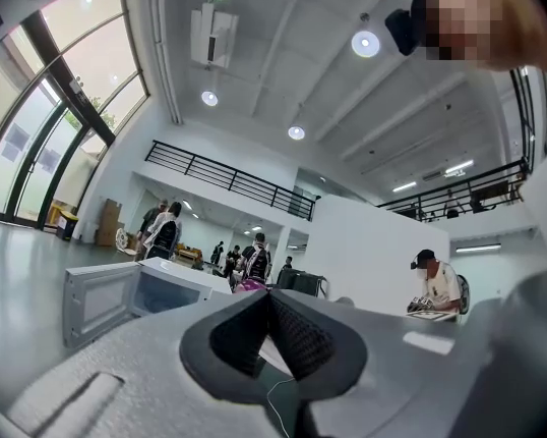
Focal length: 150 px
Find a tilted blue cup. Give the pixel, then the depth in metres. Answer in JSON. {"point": null, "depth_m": null}
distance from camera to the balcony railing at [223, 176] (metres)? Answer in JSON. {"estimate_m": 4.62}
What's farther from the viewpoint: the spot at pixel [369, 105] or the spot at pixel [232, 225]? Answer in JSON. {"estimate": "spot at pixel [232, 225]"}
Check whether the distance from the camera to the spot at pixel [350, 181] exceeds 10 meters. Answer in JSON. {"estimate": false}
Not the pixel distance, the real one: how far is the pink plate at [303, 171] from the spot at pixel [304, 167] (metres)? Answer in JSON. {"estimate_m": null}
